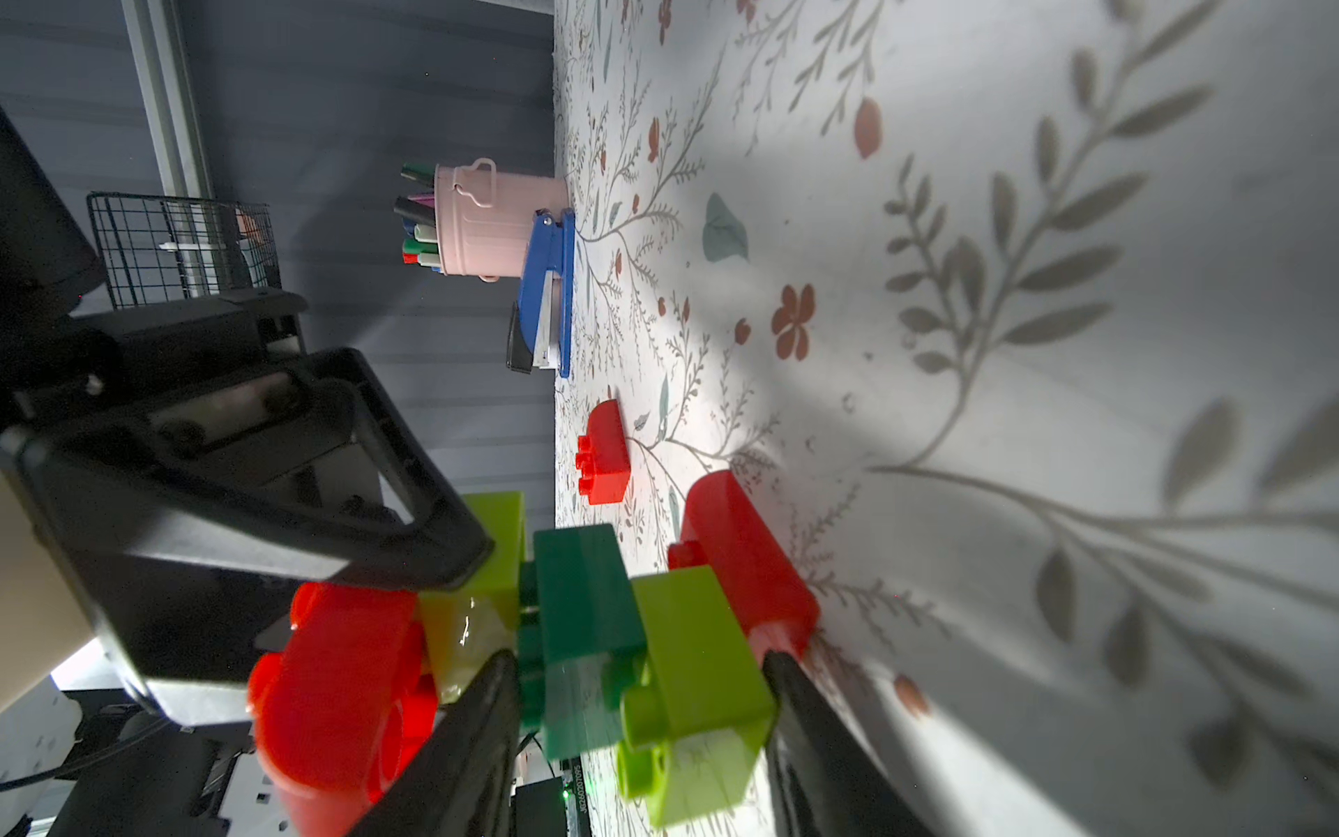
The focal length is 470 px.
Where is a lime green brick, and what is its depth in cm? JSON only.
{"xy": [699, 710], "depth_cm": 7.8}
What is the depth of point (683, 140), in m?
0.154
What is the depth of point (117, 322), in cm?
10.4
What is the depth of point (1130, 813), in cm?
4.8
